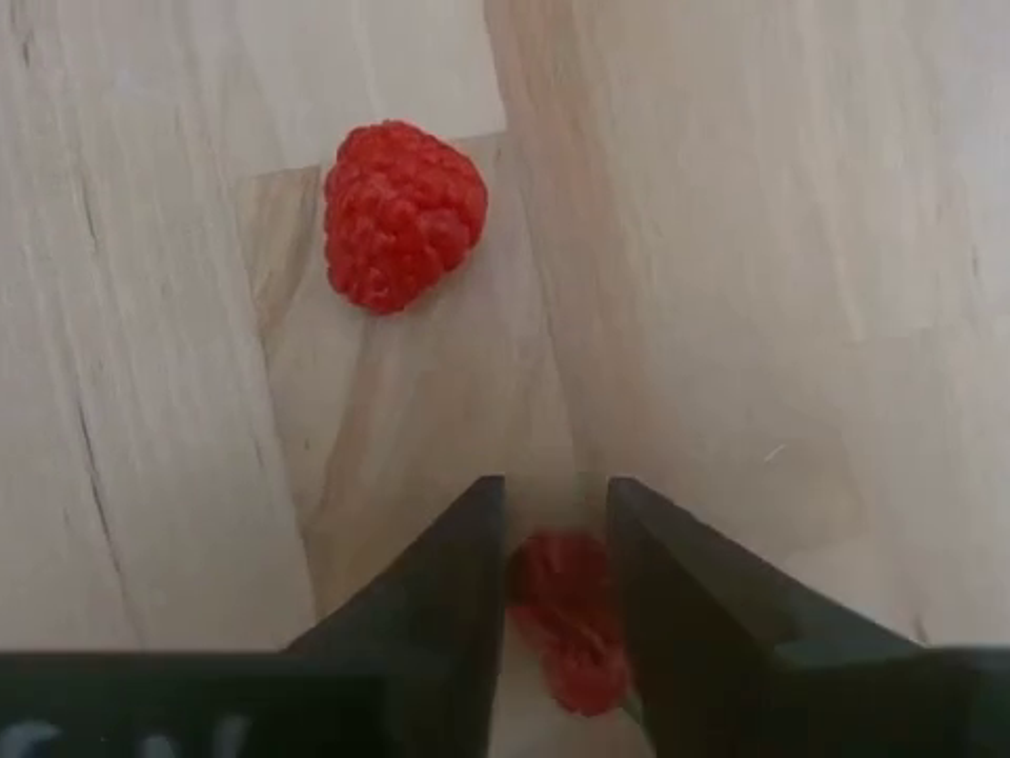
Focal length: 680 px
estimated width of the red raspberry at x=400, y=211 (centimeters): 2.2
